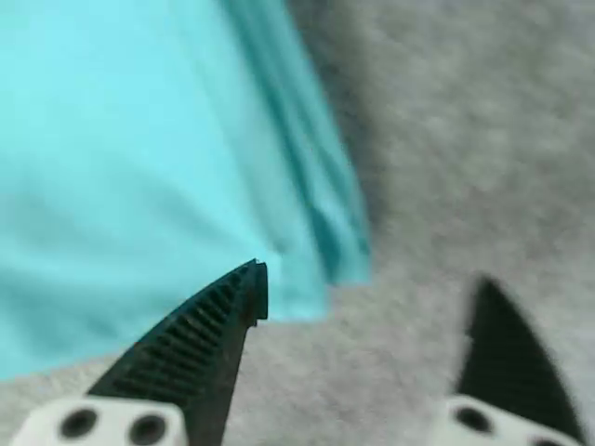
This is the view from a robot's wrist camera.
Depth to point [72, 62], please.
=> ~4.8 in
What distance is point [309, 382] from the camera at?
=> ~7.7 in
camera to point [154, 285] distance pls
=> ~6.4 in
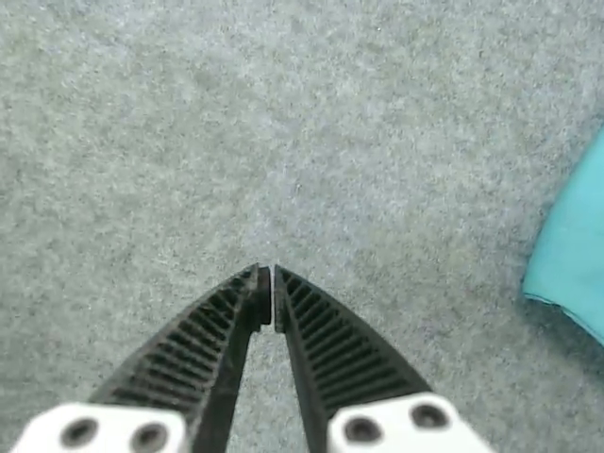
Depth to point [581, 103], please.
=> ~9.1 in
What distance is point [363, 244] from the camera at?
=> ~8.2 in
camera to point [474, 416] distance pls
=> ~8.2 in
